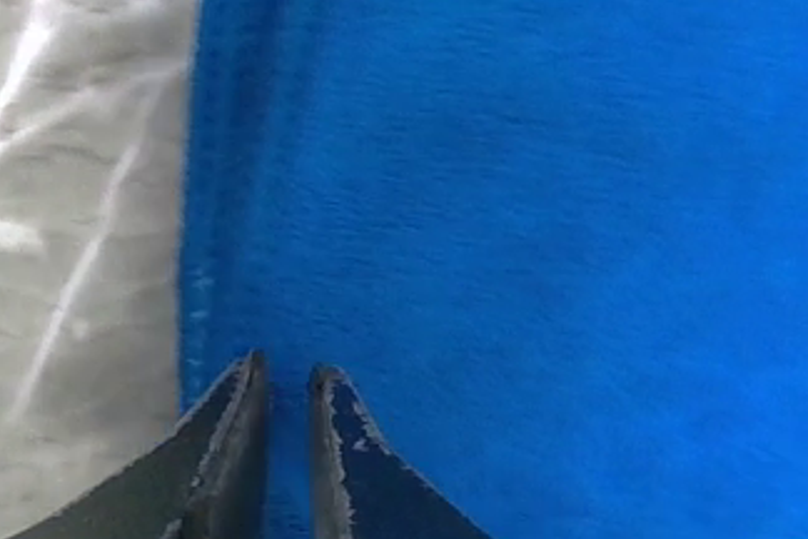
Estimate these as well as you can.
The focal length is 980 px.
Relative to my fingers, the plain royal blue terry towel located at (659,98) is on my right.
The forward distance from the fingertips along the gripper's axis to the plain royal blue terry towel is 52 millimeters.
